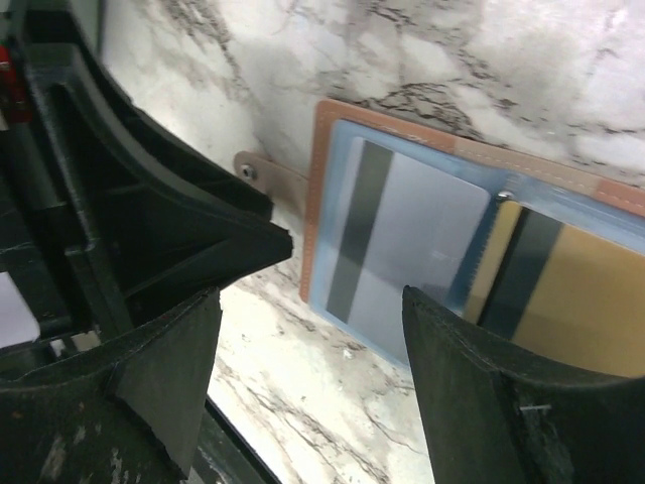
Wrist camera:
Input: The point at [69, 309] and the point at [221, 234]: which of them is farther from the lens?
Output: I'd go with the point at [221, 234].
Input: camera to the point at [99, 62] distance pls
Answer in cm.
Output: 14.4 cm from the camera.
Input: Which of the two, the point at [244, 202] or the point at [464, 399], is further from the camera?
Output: The point at [244, 202], I'd say.
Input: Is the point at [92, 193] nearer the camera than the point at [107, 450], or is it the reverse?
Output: The point at [107, 450] is in front.
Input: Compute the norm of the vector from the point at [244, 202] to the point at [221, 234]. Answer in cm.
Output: Approximately 4.6 cm.
